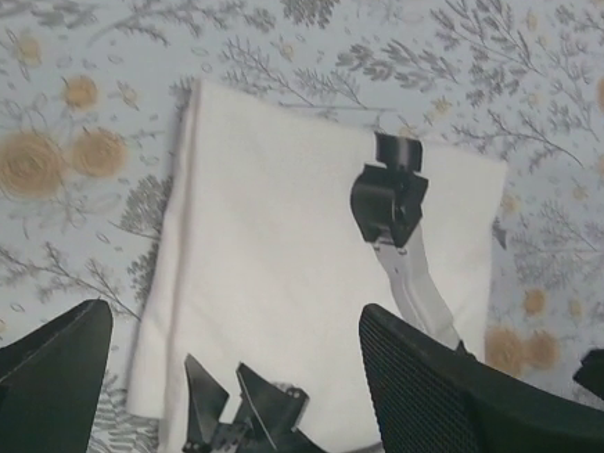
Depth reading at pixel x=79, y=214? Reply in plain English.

The camera sees pixel x=79, y=214 at a depth of 12.1 in.

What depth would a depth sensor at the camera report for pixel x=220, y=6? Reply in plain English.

The camera sees pixel x=220, y=6 at a depth of 14.4 in.

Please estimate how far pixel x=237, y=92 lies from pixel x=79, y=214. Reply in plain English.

Taking depth into account, pixel x=237, y=92 and pixel x=79, y=214 are 4.9 in apart.

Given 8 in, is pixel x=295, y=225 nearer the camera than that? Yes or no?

no

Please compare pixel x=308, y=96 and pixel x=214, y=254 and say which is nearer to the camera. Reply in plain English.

Of pixel x=308, y=96 and pixel x=214, y=254, the shallower in depth is pixel x=214, y=254.

